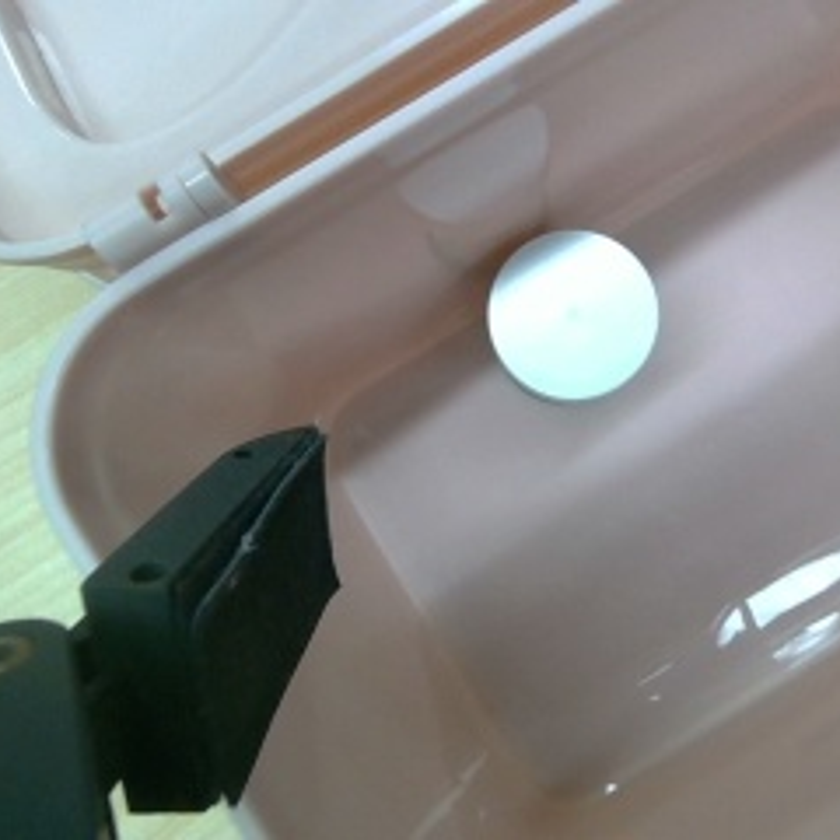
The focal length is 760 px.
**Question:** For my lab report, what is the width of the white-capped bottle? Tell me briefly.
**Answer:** Close to 4.0 cm.

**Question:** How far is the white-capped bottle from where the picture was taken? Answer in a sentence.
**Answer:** The depth is 17.9 cm.

